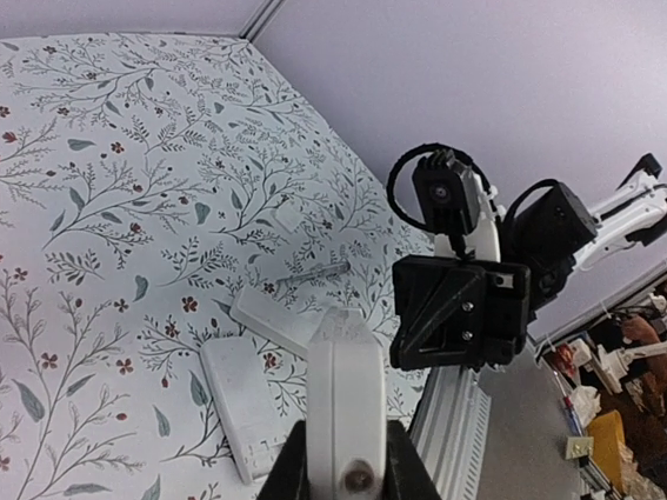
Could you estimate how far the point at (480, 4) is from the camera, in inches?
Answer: 25in.
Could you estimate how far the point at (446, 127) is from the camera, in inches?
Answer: 30in.
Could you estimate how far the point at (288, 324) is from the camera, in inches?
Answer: 16in.
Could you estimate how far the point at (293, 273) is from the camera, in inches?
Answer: 19in.
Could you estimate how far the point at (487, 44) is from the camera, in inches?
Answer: 26in.
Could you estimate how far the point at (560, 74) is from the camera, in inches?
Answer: 25in.
